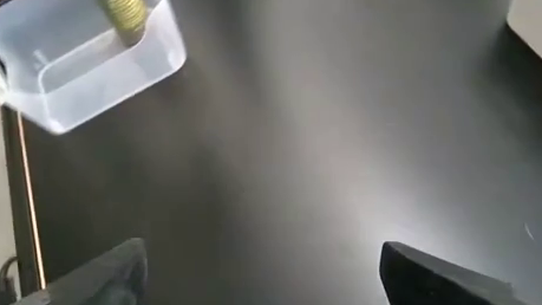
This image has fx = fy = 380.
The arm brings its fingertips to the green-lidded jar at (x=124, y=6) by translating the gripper 128 mm to the left, 98 mm up and 366 mm forward.
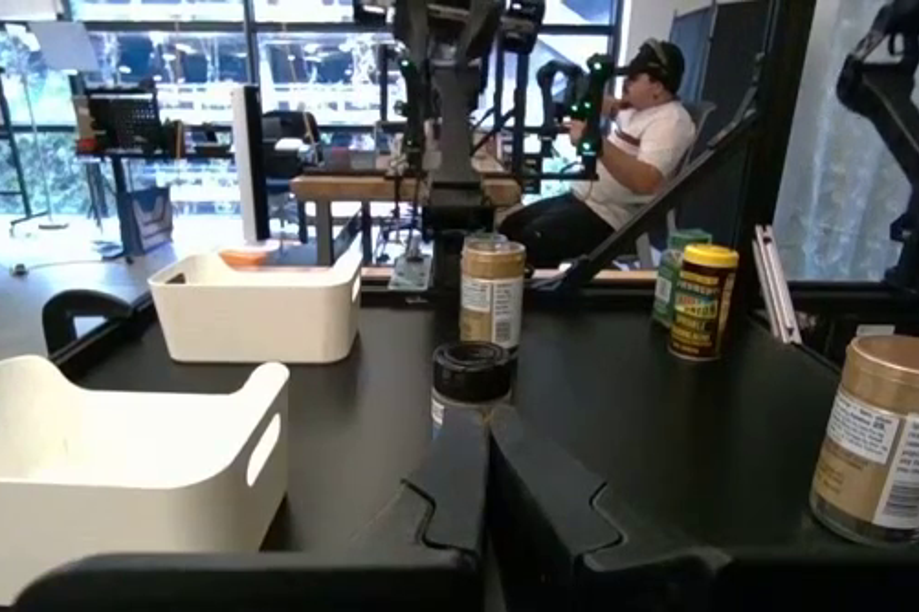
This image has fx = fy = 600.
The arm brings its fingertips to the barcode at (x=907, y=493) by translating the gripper 262 mm to the right, 143 mm down and 187 mm forward.
